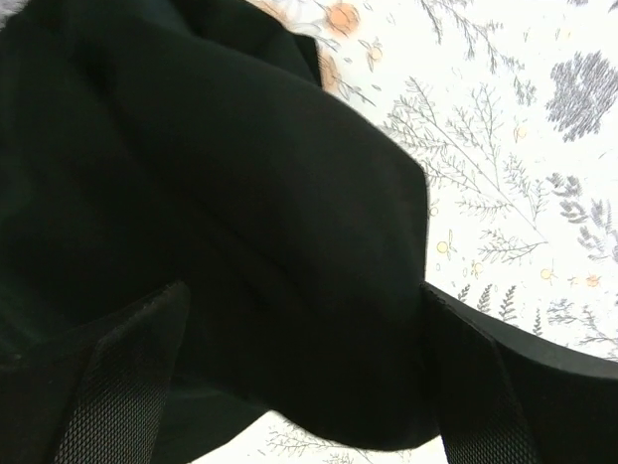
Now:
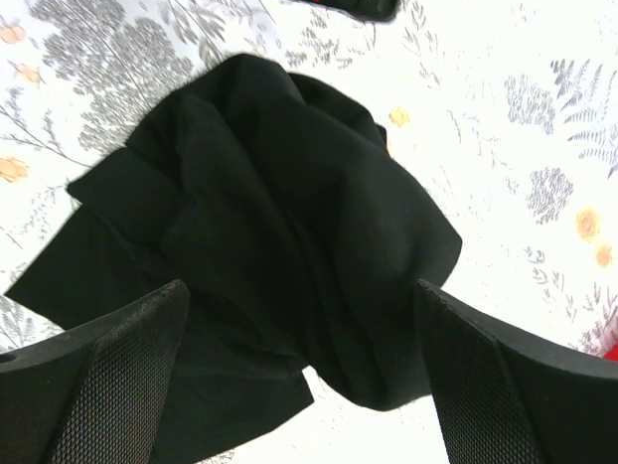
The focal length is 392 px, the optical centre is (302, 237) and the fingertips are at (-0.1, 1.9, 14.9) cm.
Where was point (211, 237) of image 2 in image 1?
[62, 236]
